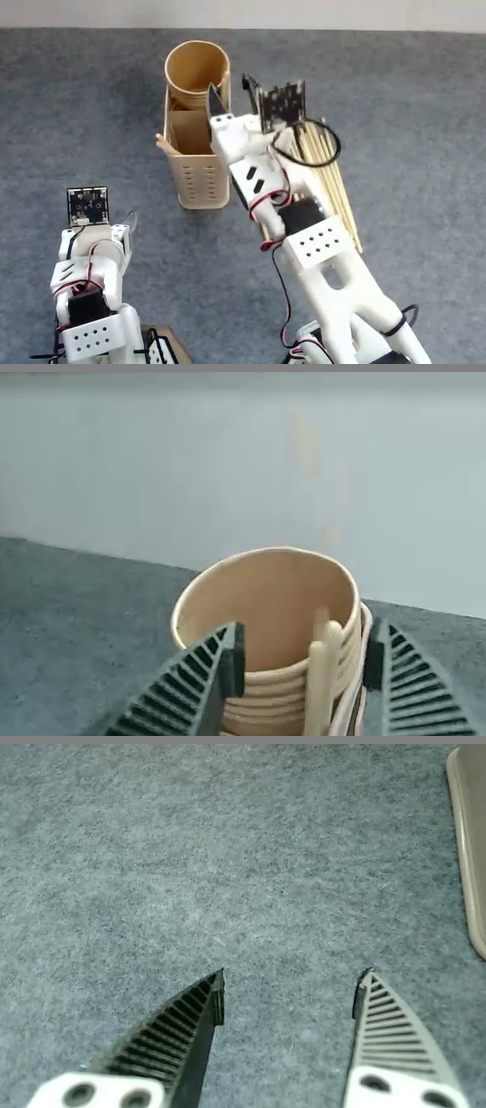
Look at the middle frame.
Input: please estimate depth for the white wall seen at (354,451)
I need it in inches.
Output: roughly 16.3 in
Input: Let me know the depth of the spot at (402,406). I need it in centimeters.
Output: roughly 37.1 cm
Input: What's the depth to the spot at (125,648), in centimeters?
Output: roughly 50.4 cm
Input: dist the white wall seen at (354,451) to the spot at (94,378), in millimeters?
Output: roughly 294 mm
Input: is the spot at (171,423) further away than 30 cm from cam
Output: yes
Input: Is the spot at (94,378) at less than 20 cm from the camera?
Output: no
